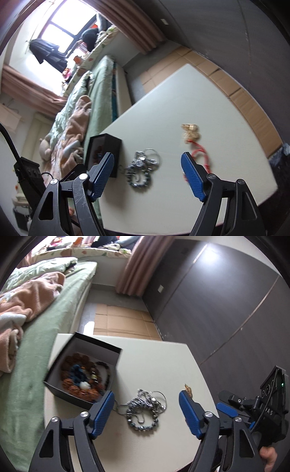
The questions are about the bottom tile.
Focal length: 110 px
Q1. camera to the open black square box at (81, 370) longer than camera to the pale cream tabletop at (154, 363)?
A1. no

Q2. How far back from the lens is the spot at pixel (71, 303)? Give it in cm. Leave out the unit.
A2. 32.4

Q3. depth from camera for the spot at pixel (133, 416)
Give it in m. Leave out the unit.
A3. 0.195

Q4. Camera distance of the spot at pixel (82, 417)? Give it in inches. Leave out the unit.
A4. 2.5

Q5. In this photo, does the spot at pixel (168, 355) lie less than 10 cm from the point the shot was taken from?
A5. no

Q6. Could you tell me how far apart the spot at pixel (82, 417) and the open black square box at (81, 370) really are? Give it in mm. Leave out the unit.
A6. 130

